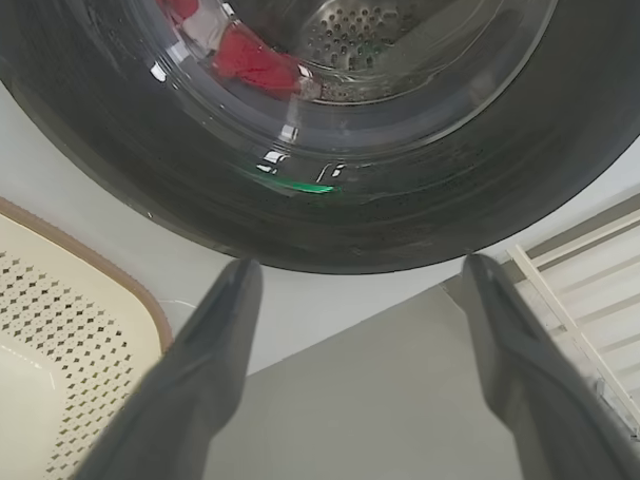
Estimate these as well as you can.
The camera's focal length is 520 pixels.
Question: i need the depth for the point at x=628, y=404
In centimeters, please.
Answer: 194.6 centimeters

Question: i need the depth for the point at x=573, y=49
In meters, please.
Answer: 0.334 meters

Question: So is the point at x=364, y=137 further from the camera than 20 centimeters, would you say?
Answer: yes

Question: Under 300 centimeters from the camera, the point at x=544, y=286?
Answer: yes

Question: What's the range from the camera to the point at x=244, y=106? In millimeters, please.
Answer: 435 millimeters

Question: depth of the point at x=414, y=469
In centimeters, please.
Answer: 102.4 centimeters

